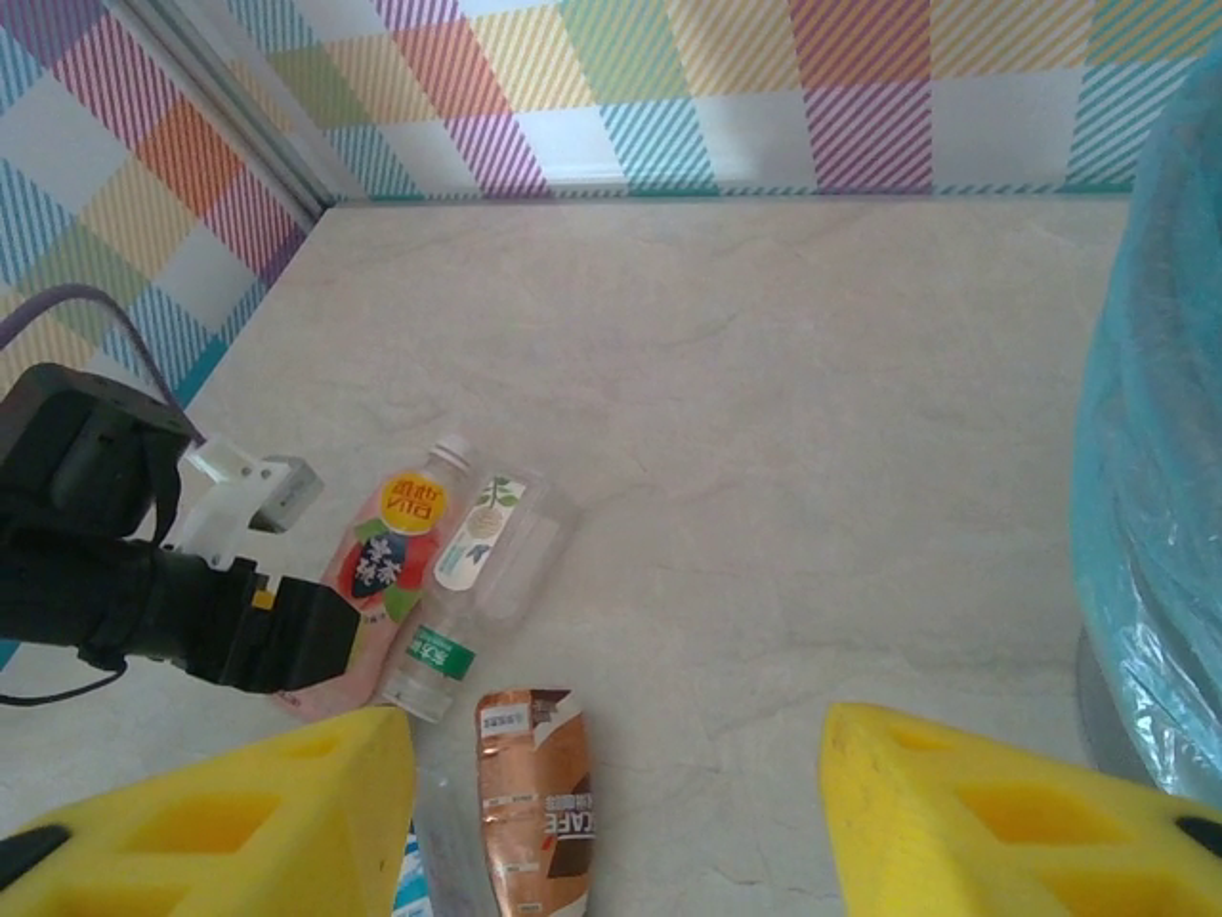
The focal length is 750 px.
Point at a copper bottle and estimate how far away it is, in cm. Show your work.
Pixel: (537, 791)
Edge pixels: (480, 806), (591, 800)
Span in pixels = √((591 − 480)² + (806 − 800)²) = 111 px
Physical span ≈ 5.6 cm
Distance from the camera = focal length × physical span / span in pixels = 750 × 5.6 / 111 = 37.8 cm
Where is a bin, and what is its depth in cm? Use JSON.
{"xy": [1156, 480], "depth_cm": 14.1}
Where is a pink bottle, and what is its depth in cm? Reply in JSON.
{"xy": [384, 554], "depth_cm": 47.6}
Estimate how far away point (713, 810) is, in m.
0.388
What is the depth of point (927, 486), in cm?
43.6
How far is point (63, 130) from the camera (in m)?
0.679
